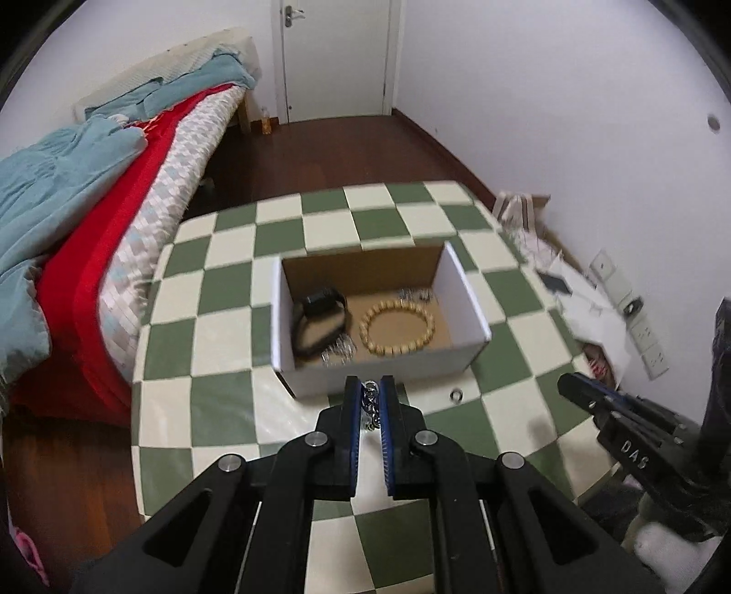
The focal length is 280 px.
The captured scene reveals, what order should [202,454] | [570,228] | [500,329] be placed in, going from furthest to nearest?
1. [570,228]
2. [500,329]
3. [202,454]

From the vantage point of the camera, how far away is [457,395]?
0.267 m

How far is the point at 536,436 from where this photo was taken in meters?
0.239

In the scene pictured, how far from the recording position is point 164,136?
0.599 meters

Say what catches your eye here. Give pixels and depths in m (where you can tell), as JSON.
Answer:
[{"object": "silver chain", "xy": [371, 402]}, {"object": "white box", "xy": [389, 368]}, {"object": "black watch", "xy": [320, 320], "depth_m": 0.308}, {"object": "beaded bracelet", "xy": [396, 328]}]

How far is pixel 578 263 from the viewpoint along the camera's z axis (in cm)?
76.4

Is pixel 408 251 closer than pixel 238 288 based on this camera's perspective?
Yes

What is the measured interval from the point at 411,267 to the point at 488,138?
119.2cm

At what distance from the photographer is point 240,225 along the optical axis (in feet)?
1.315

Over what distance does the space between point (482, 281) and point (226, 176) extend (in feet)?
5.090

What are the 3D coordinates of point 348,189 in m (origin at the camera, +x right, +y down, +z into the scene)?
(-0.034, -0.212, 0.462)

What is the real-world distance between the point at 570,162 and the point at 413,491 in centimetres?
107.5

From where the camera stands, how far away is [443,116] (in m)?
1.343

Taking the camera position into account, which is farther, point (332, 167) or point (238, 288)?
point (332, 167)

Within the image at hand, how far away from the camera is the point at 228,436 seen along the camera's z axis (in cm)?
23.0

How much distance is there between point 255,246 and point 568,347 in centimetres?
45.8

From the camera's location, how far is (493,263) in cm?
37.8

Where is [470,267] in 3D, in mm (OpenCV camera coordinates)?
(143, -59, 370)
